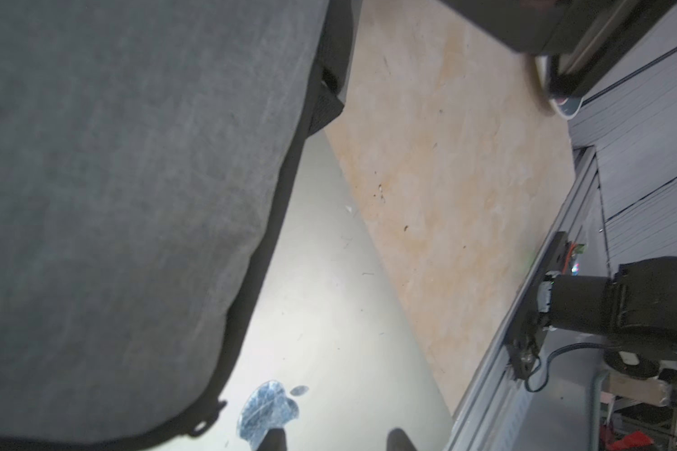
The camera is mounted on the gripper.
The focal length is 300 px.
<question>Let me know the depth of the silver laptop at 305,331.</question>
<answer>15.6 cm</answer>
<question>Estimate the left/right move needed to align the gripper with the silver laptop at 305,331.</question>
<answer>left 0.9 cm</answer>
